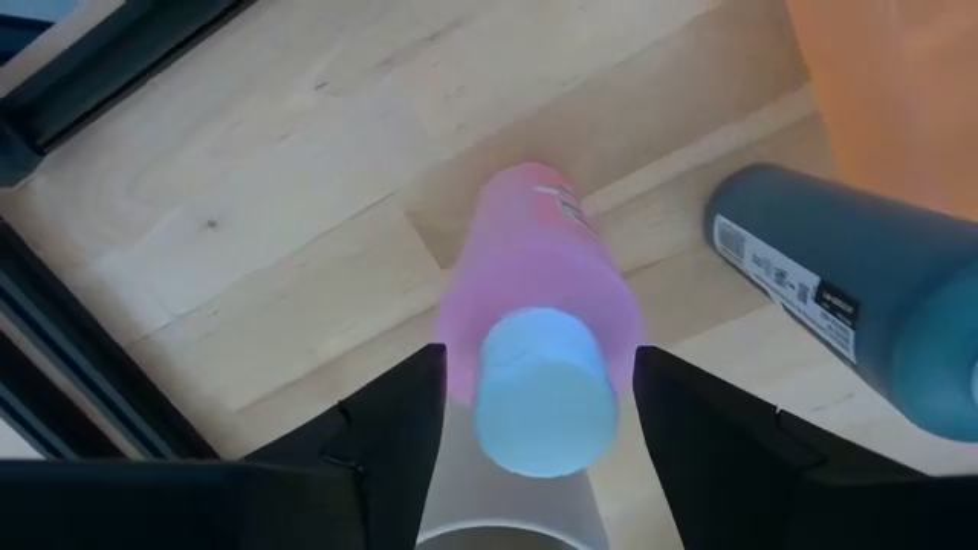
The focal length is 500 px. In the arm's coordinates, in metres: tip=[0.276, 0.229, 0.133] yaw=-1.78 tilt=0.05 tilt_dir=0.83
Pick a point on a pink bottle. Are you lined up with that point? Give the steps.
Pink bottle: at (541, 330)
Going straight down, the gripper lands at: (539, 366)
Error right in the image ≈ -0.001 m
Error up in the image ≈ 0.014 m
Image right, in the arm's axes = (cos(yaw), sin(yaw)) = (cos(-1.78), sin(-1.78)) = (-0.208, -0.978)
Image up, in the arm's axes = (-sin(yaw), cos(yaw)) = (0.978, -0.208)
Move = error right * image right + error up * image up = -0.001 * (-0.208, -0.978) + 0.014 * (0.978, -0.208) = (0.014, -0.002) m
New position = tip + move = (0.276, 0.229) + (0.014, -0.002) = (0.290, 0.227) m
Length of the move = sqrt(0.014^2 + (-0.002)^2) = 0.014 m
Lined up (within 0.02 m)? 0.014 < 0.02, so yes
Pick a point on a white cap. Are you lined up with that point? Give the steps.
White cap: at (544, 391)
Going straight down, the gripper lands at: (539, 366)
Error right in the image ≈ 0.000 m
Error up in the image ≈ 0.007 m (as if seen from straight overhead; perspective puts the point's pixel below the landing spot)
Image right, in the arm's axes = (cos(yaw), sin(yaw)) = (cos(-1.78), sin(-1.78)) = (-0.208, -0.978)
Image up, in the arm's axes = (-sin(yaw), cos(yaw)) = (0.978, -0.208)
Move = error right * image right + error up * image up = 0.000 * (-0.208, -0.978) + 0.007 * (0.978, -0.208) = (0.007, -0.001) m
New position = tip + move = (0.276, 0.229) + (0.007, -0.001) = (0.283, 0.228) m
Length of the move = sqrt(0.007^2 + (-0.001)^2) = 0.007 m
Lined up (within 0.02 m)? 0.007 < 0.02, so yes
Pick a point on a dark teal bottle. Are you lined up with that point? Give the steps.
Dark teal bottle: at (864, 260)
Going straight down, the gripper lands at: (539, 366)
Error right in the image ≈ 0.089 m
Error up in the image ≈ 0.016 m
Image right, in the arm's axes = (cos(yaw), sin(yaw)) = (cos(-1.78), sin(-1.78)) = (-0.208, -0.978)
Image up, in the arm's axes = (-sin(yaw), cos(yaw)) = (0.978, -0.208)
Move = error right * image right + error up * image up = 0.089 * (-0.208, -0.978) + 0.016 * (0.978, -0.208) = (-0.003, -0.090) m
New position = tip + move = (0.276, 0.229) + (-0.003, -0.090) = (0.273, 0.139) m
Length of the move = sqrt((-0.003)^2 + (-0.090)^2) = 0.090 m
Lined up (within 0.02 m)? 0.090 >= 0.02, so no
